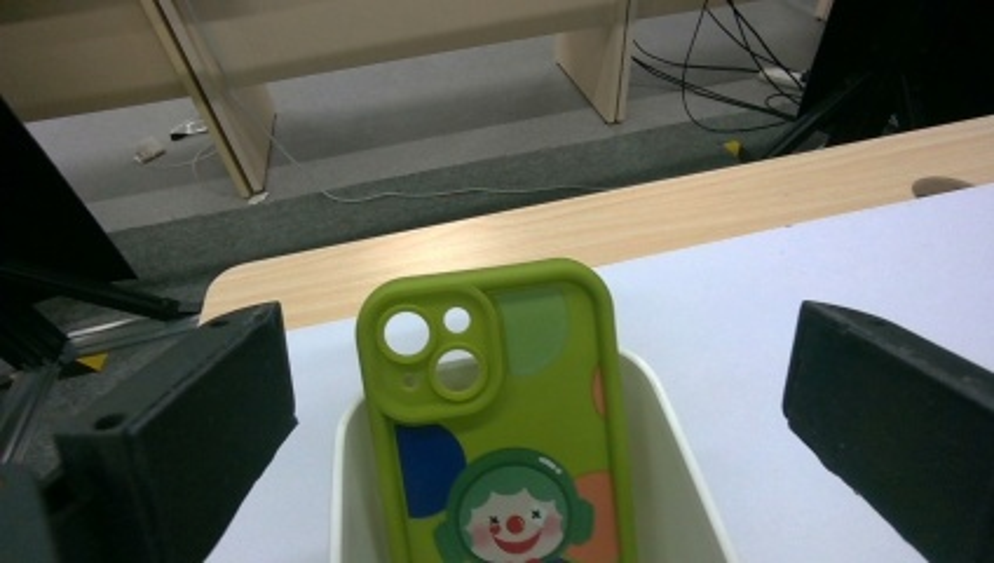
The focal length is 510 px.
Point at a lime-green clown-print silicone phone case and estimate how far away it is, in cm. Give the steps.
Position in the image: (488, 343)
Edges: (373, 431), (622, 407)
Apparent size = sqrt((622 - 373)**2 + (431 - 407)**2) = 250 px
Physical size ~ 7.4 cm
Depth = focal length * physical size / apparent size = 510 * 7.4 / 250 = 15.1 cm
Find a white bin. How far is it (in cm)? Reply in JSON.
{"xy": [681, 533], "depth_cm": 13.9}
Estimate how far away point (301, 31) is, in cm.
131.1
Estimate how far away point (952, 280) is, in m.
0.306
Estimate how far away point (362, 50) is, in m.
1.394
